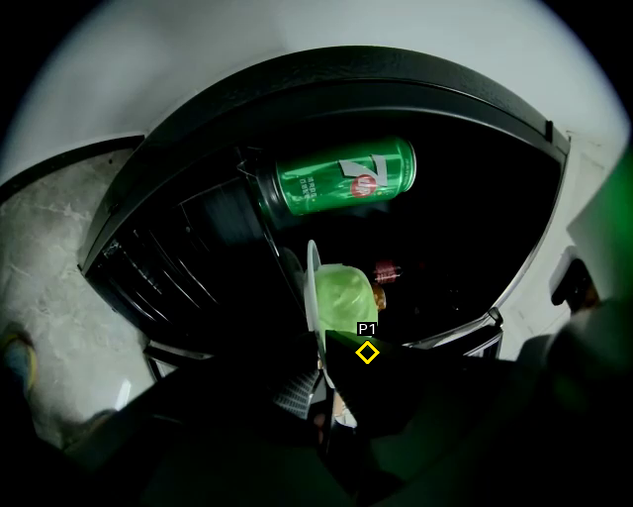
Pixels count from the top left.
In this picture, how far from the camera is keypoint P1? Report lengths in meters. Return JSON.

{"answer_m": 0.061}

